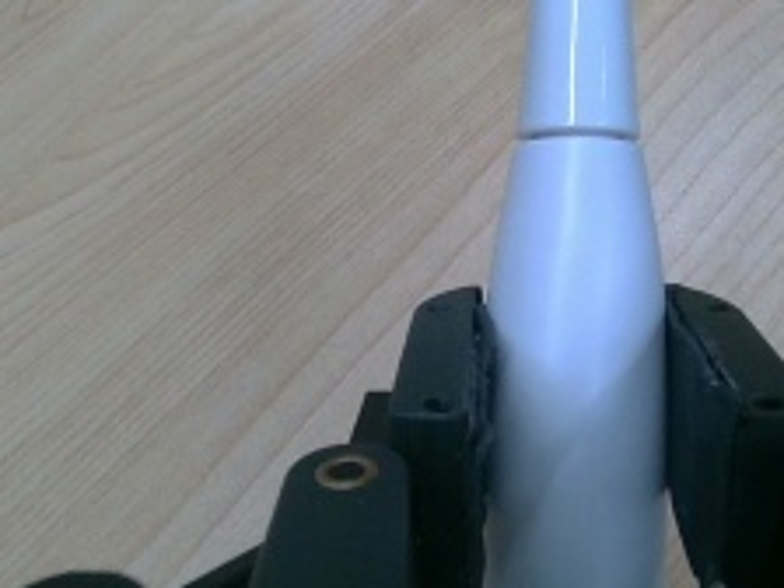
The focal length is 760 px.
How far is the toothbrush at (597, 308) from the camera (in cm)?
9.6
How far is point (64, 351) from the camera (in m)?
0.202
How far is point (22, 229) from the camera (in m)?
0.216
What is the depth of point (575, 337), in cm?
9.0
